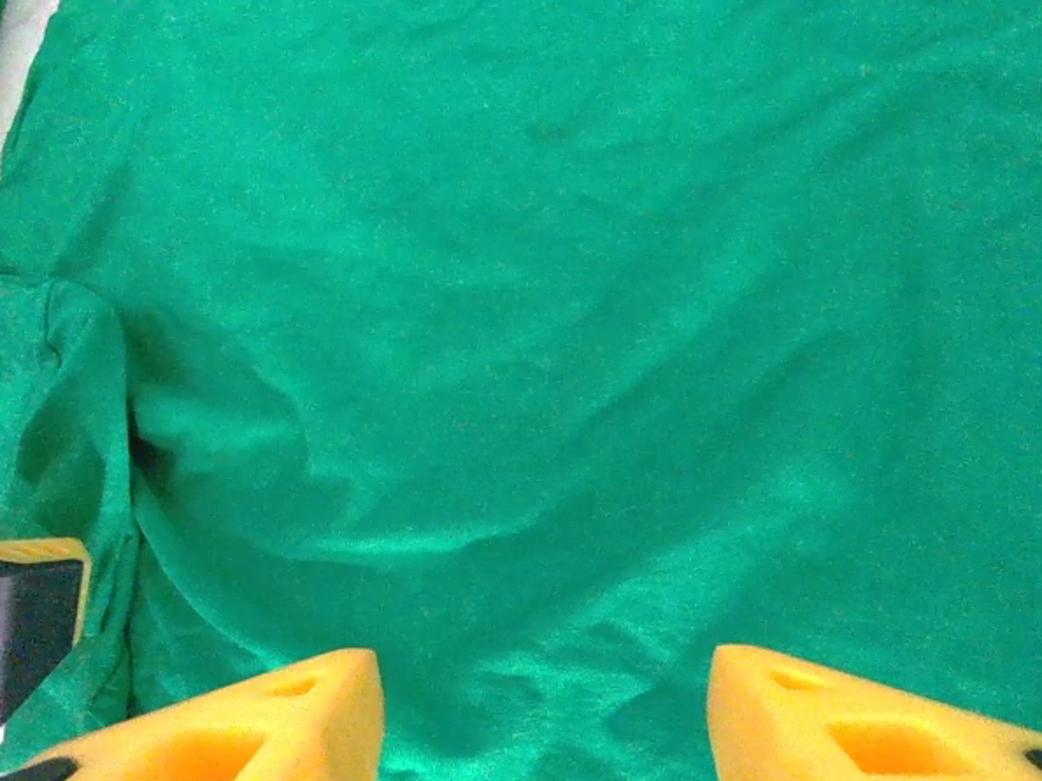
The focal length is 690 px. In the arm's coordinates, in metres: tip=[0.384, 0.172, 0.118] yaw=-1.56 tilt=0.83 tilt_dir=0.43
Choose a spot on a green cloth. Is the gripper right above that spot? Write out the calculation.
Green cloth: pixel (537, 351)
Spot straight below the gripper: (701, 652)
Gap right in the picture ≈ -0.046 m
Gap up in the picture ≈ 0.093 m
Picture right, in the arm's axes = (cos(yaw), sin(yaw)) = (cos(-1.56), sin(-1.56)) = (0.011, -1.000)
Picture up, in the arm's axes = (-sin(yaw), cos(yaw)) = (1.000, 0.011)
Move = gap right × picture right + gap up × picture up = -0.046 × (0.011, -1.000) + 0.093 × (1.000, 0.011) = (0.092, 0.047) m
New position = tip + move = (0.384, 0.172) + (0.092, 0.047) = (0.476, 0.219) m
Distance to move = √(0.092² + 0.047²) = 0.103 m
Lined up (within 0.02 m)? 0.103 ≥ 0.02, so no
